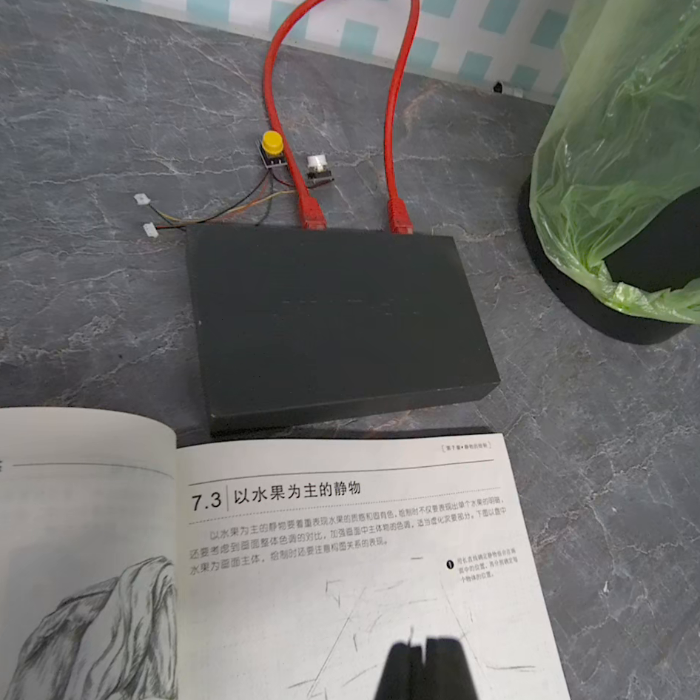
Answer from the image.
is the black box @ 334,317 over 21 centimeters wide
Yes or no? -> No.
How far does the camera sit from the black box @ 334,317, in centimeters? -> Around 27 centimeters.
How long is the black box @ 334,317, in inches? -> 6 inches, roughly.
